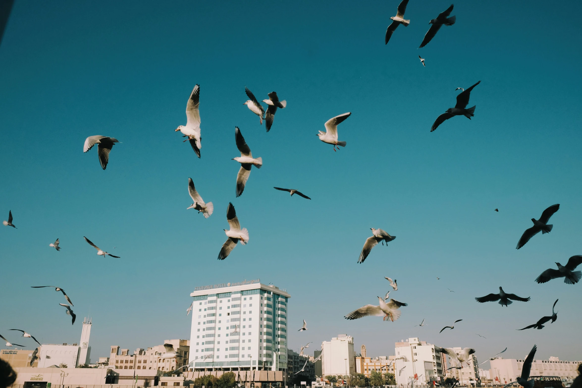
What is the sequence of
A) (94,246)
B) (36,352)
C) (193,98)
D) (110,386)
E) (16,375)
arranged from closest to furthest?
1. (16,375)
2. (193,98)
3. (94,246)
4. (36,352)
5. (110,386)

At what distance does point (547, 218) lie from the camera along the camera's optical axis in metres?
14.2

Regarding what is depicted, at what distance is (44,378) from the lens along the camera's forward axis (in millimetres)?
62719

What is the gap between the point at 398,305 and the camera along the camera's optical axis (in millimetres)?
14820

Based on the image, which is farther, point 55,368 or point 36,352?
point 55,368

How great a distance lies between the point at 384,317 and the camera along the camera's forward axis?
1491 centimetres

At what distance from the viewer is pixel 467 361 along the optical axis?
2175 cm

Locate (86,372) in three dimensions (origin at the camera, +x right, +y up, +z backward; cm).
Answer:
(-3302, -2885, -6550)

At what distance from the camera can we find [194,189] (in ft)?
48.3

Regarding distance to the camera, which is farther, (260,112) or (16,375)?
(260,112)

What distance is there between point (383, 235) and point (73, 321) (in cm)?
1520

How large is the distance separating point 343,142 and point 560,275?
8653mm

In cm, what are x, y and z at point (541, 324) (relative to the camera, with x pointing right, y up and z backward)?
(877, -456, -1420)

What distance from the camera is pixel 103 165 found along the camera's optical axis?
1389 centimetres

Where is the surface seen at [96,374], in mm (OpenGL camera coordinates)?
(-30865, -28682, -64500)

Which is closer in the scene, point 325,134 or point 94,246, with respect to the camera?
point 325,134

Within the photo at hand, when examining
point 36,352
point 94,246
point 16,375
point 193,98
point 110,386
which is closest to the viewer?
point 16,375

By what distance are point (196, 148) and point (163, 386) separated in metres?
77.7

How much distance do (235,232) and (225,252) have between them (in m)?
0.79

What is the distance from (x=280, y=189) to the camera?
1470cm

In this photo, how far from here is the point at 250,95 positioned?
1396 centimetres

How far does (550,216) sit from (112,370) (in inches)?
2853

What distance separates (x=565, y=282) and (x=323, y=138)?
945cm
